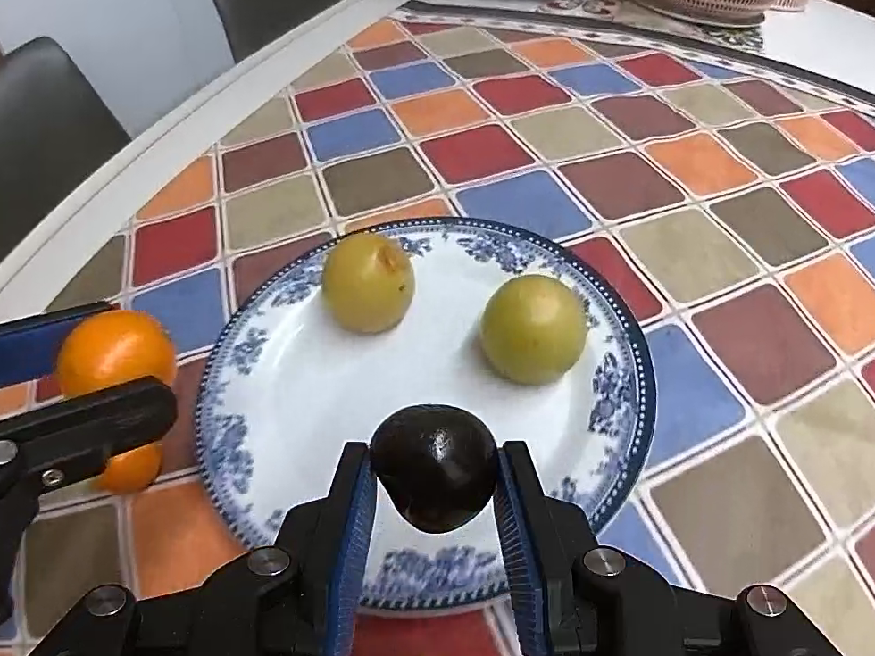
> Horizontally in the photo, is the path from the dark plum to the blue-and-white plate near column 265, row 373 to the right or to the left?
left
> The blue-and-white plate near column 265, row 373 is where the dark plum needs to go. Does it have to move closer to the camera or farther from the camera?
farther
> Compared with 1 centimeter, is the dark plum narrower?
no
